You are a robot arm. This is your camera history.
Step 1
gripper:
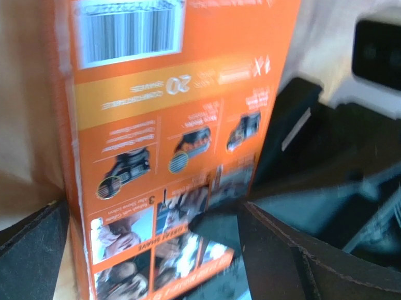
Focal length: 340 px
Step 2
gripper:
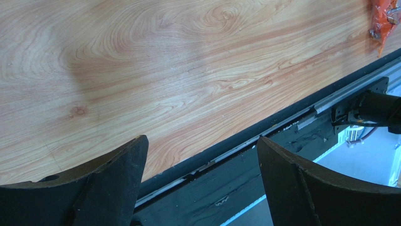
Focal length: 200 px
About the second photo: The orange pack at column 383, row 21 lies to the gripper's right.
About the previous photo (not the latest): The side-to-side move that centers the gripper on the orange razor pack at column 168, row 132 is 0.6 centimeters to the right.
